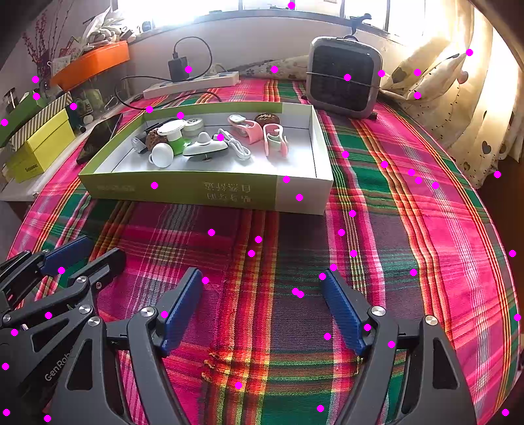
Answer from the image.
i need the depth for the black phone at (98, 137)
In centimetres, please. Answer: Estimated at 26.1 cm.
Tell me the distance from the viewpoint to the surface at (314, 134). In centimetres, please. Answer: The depth is 20.0 cm.
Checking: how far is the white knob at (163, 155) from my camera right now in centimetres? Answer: The camera is 18.0 cm from the white knob at (163, 155).
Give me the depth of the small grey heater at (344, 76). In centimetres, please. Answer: The depth is 22.8 cm.
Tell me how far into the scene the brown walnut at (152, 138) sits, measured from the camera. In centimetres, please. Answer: Around 19.5 cm.
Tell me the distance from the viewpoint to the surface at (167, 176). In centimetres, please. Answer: About 13.6 cm.
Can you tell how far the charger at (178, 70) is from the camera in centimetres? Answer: 37.3 cm or so.
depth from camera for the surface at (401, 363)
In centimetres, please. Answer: It's about 7.8 cm away.
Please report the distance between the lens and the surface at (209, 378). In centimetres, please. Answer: It's 8.3 cm away.
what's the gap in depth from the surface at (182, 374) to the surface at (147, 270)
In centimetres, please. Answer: Just about 4.1 cm.
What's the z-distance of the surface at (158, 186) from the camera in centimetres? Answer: I'd estimate 14.5 cm.
